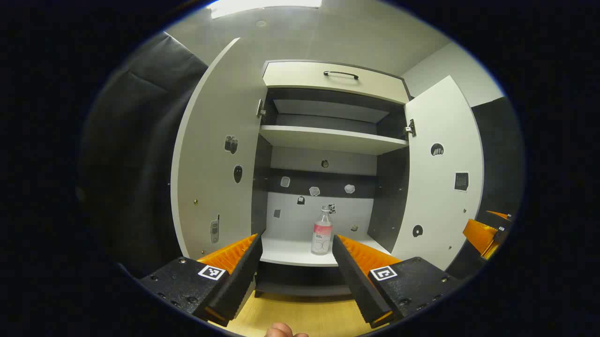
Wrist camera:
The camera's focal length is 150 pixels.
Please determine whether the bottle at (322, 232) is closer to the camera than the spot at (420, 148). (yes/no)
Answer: no
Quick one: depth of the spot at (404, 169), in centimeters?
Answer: around 40.2 centimeters
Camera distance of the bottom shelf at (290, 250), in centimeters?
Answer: around 44.2 centimeters
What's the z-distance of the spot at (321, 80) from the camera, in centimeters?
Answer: around 38.5 centimeters
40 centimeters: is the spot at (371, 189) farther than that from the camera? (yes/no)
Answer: yes
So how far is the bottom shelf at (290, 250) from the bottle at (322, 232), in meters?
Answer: around 0.137 meters
